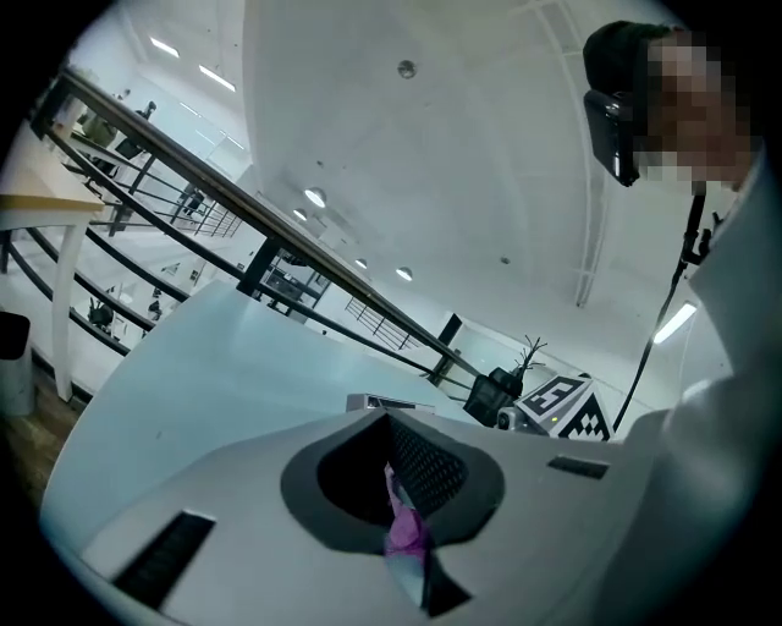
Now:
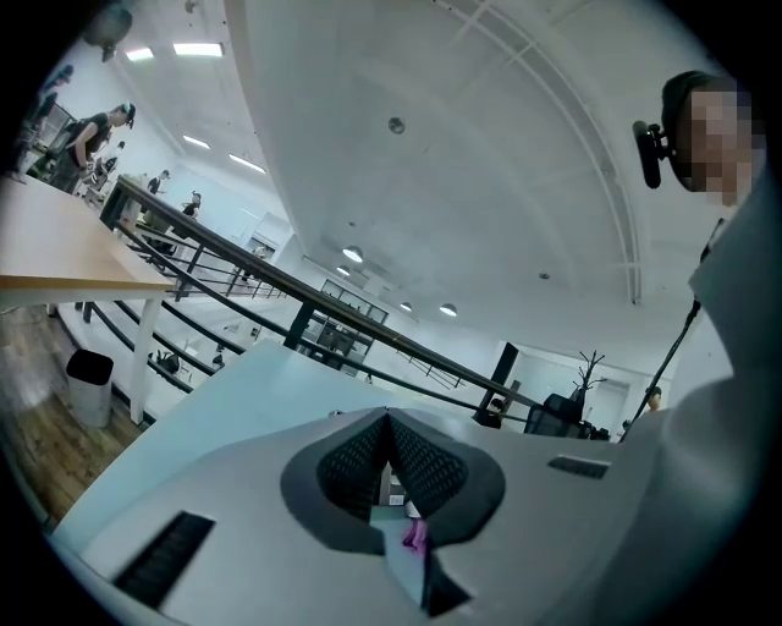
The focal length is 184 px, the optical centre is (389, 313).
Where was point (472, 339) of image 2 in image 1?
[421, 305]
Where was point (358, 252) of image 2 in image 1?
[322, 195]
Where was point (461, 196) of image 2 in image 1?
[446, 162]
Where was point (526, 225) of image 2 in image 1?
[501, 209]
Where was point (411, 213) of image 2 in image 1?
[388, 165]
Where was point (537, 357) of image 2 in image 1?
[478, 332]
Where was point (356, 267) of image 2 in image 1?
[315, 212]
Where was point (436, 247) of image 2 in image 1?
[406, 208]
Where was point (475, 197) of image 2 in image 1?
[461, 167]
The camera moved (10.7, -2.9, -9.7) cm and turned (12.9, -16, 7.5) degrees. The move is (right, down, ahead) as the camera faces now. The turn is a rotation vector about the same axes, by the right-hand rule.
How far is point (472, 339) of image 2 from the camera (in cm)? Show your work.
Match in image 1: (421, 305)
Lens distortion: small
With the camera's turn undone = (421, 305) rotated by (-12.9, 16, -7.5) degrees = (481, 340)
Shift in x = 481 − 472 = 9 px, too small to triangulate
Depth by eye ≈ 558.2 cm
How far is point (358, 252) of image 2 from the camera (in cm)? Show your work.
Match in image 1: (322, 195)
Lens distortion: too large to triangulate
Depth by eye ≈ 390.0 cm
